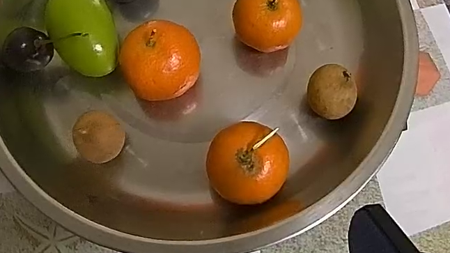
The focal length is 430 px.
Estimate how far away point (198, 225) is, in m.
0.181
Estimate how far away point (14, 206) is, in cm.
20.8
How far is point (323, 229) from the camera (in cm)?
18.5
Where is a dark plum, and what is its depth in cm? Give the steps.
Pixel: (28, 49)
Endpoints: (23, 72), (32, 27)
Apparent span = sqrt((32 - 23)**2 + (72 - 27)**2) = 46 px
Real span ~ 2.4 cm
Depth = focal length * real span / apparent span = 430 * 2.4 / 46 = 22.4 cm
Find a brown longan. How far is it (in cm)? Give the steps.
Pixel: (99, 137)
Endpoints: (87, 112), (110, 161)
Apparent span = sqrt((110 - 87)**2 + (161 - 112)**2) = 54 px
Real span ~ 2.6 cm
Depth = focal length * real span / apparent span = 430 * 2.6 / 54 = 20.7 cm
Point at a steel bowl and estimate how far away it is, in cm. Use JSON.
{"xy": [345, 193], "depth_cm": 15.9}
